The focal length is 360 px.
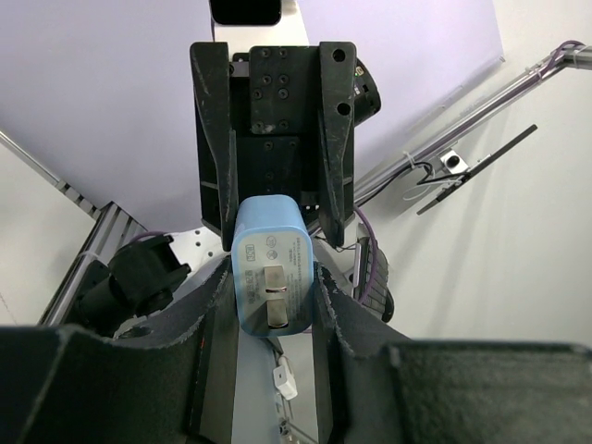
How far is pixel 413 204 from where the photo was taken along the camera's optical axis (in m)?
0.982

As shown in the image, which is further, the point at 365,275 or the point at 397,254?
the point at 397,254

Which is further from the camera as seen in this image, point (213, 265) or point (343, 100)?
point (213, 265)

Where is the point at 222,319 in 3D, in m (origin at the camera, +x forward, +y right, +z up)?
(0.085, -0.017, -0.022)

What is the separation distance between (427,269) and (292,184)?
3.272ft

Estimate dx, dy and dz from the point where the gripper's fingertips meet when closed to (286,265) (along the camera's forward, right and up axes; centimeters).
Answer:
(-2.2, 0.3, 0.3)

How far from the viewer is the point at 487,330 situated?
1323 mm

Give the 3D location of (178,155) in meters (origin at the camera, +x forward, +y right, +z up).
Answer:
(0.699, -0.224, 0.133)

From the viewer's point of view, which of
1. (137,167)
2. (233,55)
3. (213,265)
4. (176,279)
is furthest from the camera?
(137,167)

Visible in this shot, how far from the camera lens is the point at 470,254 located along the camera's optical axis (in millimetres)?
1120

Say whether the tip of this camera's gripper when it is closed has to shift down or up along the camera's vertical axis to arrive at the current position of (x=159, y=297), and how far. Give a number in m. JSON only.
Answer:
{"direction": "down", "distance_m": 0.072}

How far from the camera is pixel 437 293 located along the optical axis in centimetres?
117.4

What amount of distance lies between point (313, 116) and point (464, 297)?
1.182 metres

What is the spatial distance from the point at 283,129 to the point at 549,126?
3.325ft

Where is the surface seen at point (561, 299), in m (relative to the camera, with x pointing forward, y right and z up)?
(1.318, 0.981, -0.276)

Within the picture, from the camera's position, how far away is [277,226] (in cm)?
12.2

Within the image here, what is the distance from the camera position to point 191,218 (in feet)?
2.529

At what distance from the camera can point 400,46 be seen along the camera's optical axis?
2.385 feet

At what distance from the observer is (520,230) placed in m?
1.108

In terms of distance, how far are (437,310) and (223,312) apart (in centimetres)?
126.0

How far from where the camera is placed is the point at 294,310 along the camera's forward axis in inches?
3.60

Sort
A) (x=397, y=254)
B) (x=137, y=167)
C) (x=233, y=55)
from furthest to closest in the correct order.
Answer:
1. (x=397, y=254)
2. (x=137, y=167)
3. (x=233, y=55)

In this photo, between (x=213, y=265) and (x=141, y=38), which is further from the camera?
(x=141, y=38)

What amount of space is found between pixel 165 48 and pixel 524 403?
2.275 ft

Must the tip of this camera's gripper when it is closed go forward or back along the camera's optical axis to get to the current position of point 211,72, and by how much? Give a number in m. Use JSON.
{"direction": "forward", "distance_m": 0.042}

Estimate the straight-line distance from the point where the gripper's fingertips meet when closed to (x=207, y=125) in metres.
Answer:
0.084

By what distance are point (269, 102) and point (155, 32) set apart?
19.62 inches
